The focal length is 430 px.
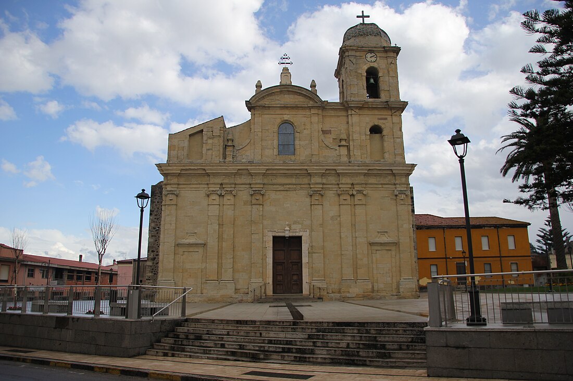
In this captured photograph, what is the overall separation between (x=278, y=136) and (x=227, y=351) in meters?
15.6

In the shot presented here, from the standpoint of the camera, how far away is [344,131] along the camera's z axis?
2512 centimetres

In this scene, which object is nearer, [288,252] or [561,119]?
[561,119]

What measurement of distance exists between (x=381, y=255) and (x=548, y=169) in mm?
9731

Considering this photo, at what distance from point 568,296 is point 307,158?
56.7 ft

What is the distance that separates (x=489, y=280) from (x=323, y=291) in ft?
46.5

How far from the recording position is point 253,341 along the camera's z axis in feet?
38.0

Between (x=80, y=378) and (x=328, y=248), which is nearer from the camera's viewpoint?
(x=80, y=378)

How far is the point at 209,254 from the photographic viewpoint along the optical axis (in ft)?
75.0

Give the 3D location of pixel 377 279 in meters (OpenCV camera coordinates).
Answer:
(4.86, 4.73, 22.88)

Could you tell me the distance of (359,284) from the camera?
74.2 ft

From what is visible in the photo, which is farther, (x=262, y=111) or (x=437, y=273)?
(x=437, y=273)

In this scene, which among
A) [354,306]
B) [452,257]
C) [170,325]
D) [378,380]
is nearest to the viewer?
[378,380]

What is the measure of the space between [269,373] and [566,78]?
1356cm

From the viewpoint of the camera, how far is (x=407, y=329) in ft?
36.3

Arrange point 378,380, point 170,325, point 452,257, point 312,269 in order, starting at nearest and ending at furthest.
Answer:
point 378,380 < point 170,325 < point 312,269 < point 452,257

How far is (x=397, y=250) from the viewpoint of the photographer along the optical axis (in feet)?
76.5

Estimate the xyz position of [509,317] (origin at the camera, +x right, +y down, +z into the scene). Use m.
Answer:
(4.37, 2.49, 8.43)

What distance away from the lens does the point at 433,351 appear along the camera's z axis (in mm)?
8625

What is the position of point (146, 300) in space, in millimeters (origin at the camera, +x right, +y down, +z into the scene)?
(-4411, 3483, 13578)

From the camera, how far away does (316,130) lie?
24734 mm

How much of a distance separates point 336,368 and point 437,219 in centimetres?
3922

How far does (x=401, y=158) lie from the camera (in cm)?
2456
